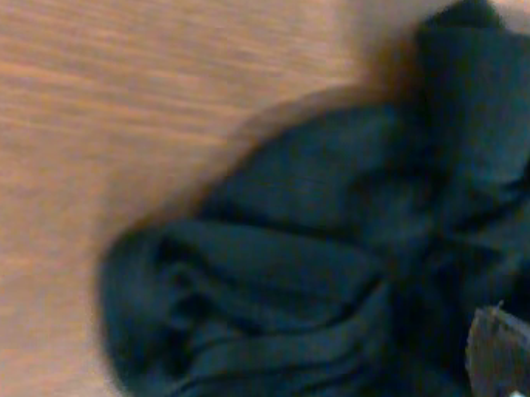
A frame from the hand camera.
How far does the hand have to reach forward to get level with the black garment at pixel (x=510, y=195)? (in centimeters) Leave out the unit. 11.9
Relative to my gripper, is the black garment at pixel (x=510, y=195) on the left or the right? right
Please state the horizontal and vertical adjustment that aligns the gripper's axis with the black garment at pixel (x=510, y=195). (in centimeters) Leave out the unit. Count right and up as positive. 12.4, -3.8
